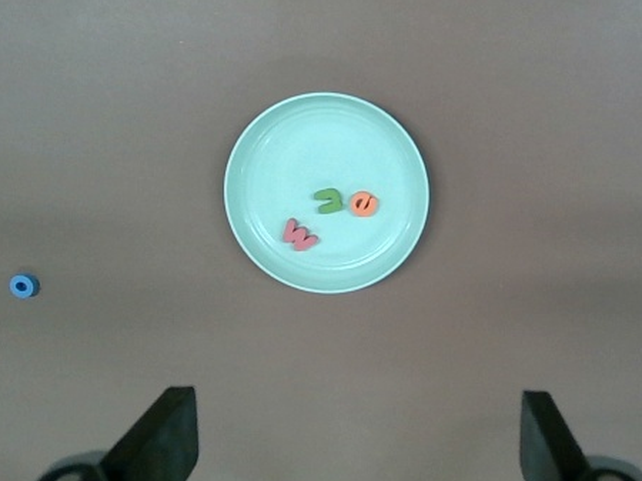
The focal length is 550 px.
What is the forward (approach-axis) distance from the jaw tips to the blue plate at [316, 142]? About 15.3 inches.
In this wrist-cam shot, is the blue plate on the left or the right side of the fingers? Left.
